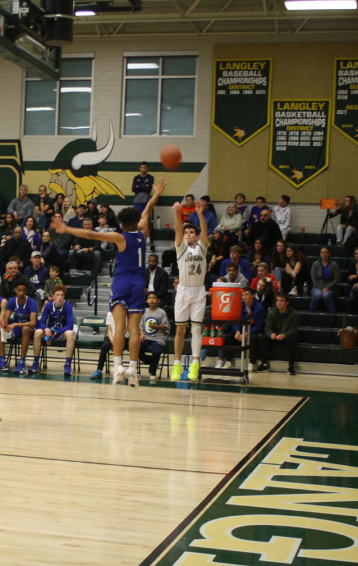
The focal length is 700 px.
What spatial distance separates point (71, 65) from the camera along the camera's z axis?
813 inches

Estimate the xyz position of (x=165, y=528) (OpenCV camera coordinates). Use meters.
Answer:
(-0.08, 1.37, 3.92)

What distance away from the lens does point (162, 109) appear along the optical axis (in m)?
20.1

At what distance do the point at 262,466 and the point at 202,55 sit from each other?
16.1 metres

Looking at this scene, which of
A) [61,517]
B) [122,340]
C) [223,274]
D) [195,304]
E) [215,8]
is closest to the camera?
[61,517]

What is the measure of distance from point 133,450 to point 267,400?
365cm

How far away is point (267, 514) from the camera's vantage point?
4.23 meters

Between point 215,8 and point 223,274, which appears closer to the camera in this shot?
point 223,274

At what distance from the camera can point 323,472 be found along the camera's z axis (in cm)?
537

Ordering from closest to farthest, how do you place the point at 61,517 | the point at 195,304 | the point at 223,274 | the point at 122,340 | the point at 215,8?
the point at 61,517 < the point at 122,340 < the point at 195,304 < the point at 223,274 < the point at 215,8

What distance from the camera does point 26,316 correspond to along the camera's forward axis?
11.6 m

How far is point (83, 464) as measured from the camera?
5379 mm

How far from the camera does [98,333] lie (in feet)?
48.4

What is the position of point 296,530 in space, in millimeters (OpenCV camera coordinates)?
(661, 1398, 3957)

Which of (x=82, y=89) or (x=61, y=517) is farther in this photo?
(x=82, y=89)

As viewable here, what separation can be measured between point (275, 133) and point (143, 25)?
16.0 feet

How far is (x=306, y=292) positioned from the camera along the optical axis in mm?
15305

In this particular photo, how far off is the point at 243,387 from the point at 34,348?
3409 millimetres

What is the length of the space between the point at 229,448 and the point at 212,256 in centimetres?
957

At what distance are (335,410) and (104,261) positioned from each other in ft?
33.1

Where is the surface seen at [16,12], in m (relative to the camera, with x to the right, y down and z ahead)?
(-1.99, -3.31, 8.59)

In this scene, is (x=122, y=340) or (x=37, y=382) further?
(x=37, y=382)

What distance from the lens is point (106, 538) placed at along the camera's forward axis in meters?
3.72
